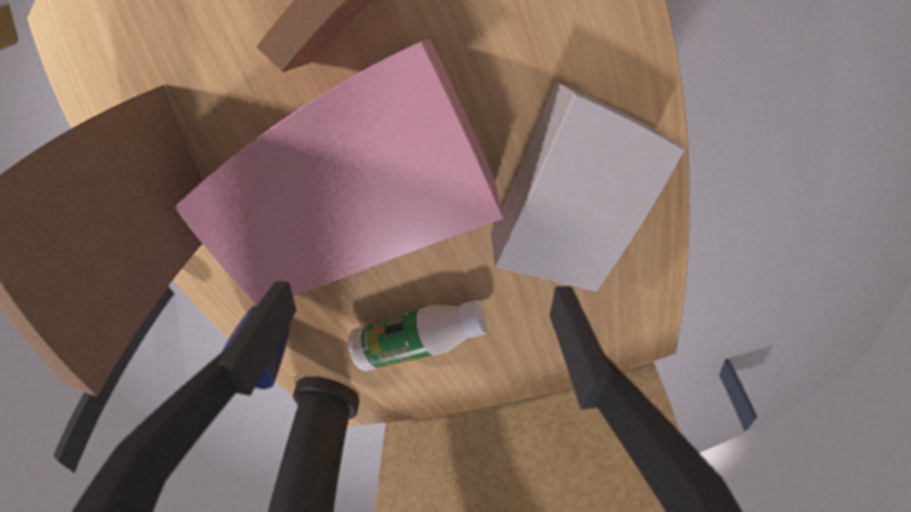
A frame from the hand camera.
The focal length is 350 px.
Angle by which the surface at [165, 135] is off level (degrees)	90°
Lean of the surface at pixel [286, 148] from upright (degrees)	90°
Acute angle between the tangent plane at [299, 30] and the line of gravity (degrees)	90°
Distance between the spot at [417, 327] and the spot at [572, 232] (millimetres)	147 mm
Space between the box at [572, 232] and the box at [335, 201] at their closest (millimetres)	12 mm
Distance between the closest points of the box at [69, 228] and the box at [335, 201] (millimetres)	9 mm
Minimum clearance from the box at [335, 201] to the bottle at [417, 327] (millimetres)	79 mm
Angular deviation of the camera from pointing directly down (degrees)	37°
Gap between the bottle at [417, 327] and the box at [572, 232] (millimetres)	56 mm
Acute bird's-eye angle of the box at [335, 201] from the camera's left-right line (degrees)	24°
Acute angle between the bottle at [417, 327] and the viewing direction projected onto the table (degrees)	66°
